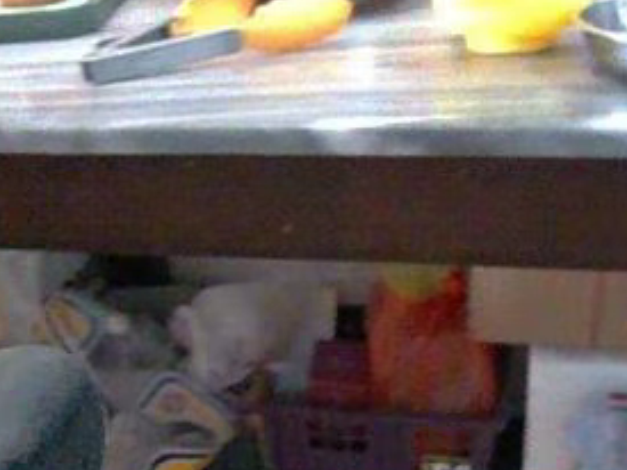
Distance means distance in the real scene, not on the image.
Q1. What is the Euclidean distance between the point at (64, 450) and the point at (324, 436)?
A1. 107.4 centimeters

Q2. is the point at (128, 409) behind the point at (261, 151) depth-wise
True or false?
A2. true

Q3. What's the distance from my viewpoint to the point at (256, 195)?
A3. 54.8 centimeters

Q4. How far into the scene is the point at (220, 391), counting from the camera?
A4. 111.8 centimeters

